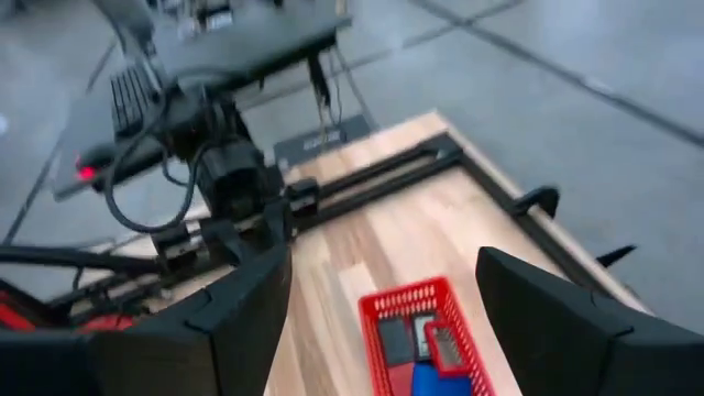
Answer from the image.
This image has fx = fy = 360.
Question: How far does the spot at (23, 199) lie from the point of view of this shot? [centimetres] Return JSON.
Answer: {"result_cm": 239.6}

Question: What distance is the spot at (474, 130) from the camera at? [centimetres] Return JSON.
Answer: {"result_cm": 211.1}

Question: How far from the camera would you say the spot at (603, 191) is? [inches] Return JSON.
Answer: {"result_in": 62.9}

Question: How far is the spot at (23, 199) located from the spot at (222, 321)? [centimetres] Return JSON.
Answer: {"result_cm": 321.9}

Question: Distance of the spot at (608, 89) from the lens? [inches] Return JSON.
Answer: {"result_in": 82.6}

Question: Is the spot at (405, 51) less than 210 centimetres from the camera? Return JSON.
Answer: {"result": false}

